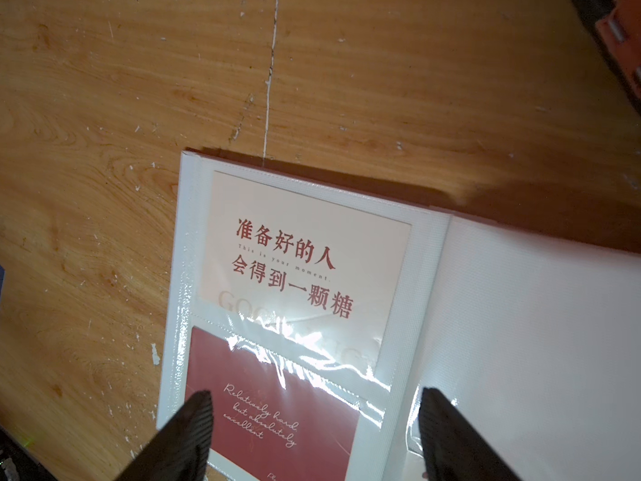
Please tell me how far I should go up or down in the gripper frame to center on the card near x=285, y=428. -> down 13.0cm
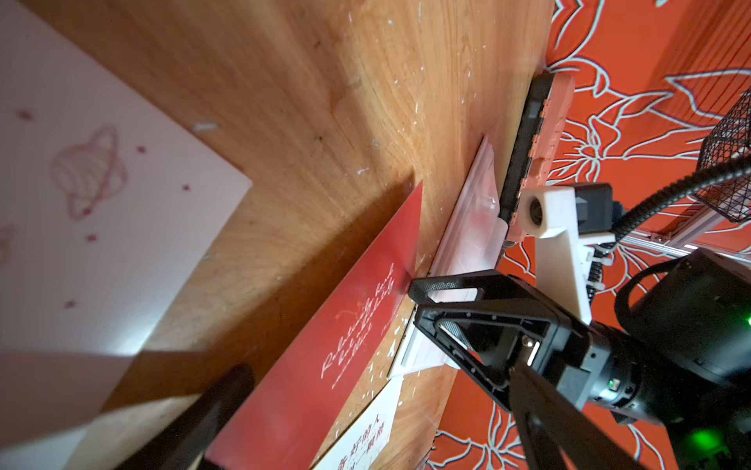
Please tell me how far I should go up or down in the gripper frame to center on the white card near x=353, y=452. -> down 14.6cm
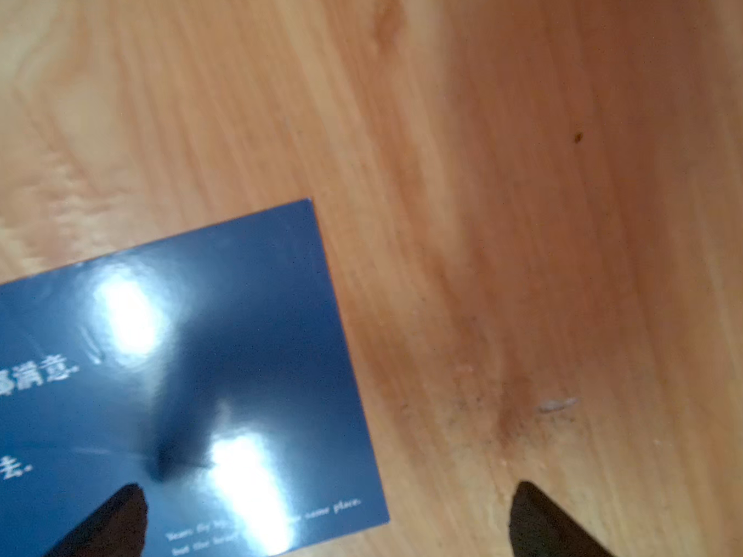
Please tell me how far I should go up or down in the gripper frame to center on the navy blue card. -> up 2.9cm
